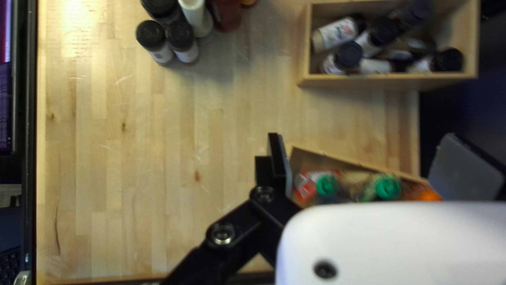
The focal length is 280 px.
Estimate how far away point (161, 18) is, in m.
0.442
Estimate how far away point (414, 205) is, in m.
0.091
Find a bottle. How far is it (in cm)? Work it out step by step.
Location: (338, 33)
Opposite edges: (311, 43), (365, 22)
Span in the image = sqrt((365 - 311)^2 + (43 - 22)^2) = 58 px
Real span: about 10.7 cm
Depth = focal length * real span / span in the image = 280 * 10.7 / 58 = 51.7 cm
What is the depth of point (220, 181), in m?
0.552
